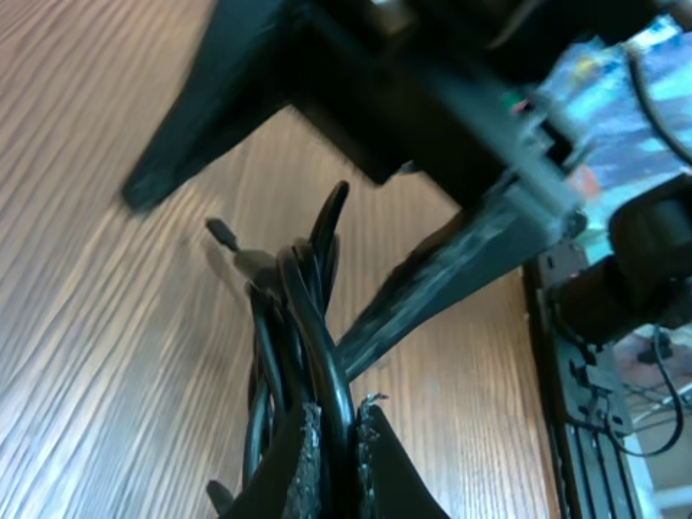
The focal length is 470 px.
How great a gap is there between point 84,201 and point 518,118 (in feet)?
0.965

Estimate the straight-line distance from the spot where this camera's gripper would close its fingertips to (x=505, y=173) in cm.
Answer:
7.9

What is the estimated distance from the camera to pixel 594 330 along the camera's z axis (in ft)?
1.260

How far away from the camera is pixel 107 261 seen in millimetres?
301

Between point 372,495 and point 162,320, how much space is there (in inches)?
10.34

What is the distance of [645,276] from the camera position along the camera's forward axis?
324 millimetres

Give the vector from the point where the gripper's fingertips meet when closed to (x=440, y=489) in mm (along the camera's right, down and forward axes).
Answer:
(64, 120, 216)

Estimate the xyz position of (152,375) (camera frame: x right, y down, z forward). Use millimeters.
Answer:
(-114, 68, 275)

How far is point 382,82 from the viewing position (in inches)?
5.38

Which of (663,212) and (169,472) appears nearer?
(169,472)

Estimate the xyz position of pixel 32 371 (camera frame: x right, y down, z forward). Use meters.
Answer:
(-0.170, 0.060, 0.251)

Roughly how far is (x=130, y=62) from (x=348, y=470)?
1.404 ft

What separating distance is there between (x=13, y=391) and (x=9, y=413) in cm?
1.1

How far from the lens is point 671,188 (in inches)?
12.75

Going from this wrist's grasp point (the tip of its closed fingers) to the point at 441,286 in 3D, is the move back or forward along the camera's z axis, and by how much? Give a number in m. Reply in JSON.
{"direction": "forward", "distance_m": 0.030}

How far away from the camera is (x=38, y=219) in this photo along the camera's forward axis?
0.298m

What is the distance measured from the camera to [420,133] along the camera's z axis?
5.61 inches

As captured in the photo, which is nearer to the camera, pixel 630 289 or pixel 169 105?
pixel 630 289

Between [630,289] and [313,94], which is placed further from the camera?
[630,289]

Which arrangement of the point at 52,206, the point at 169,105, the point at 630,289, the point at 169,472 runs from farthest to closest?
the point at 169,105 → the point at 630,289 → the point at 52,206 → the point at 169,472

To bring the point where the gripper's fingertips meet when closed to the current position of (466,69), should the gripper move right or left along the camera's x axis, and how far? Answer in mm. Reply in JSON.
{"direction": "right", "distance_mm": 34}

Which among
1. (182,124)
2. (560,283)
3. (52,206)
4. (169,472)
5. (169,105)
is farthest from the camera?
(560,283)

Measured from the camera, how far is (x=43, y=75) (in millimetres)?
361

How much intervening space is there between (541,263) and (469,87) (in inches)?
14.13

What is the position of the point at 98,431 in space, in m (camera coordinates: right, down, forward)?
(-0.132, 0.092, 0.249)

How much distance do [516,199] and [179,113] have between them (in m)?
0.092

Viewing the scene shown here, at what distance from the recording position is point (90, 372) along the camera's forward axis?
26.3cm
